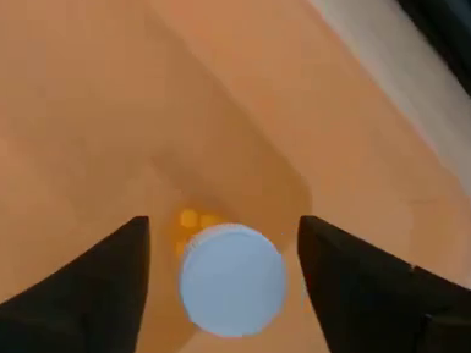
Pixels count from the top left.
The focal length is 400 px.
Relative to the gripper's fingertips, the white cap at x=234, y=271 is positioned 0 centimetres to the right, 0 centimetres down and 2 centimetres back.
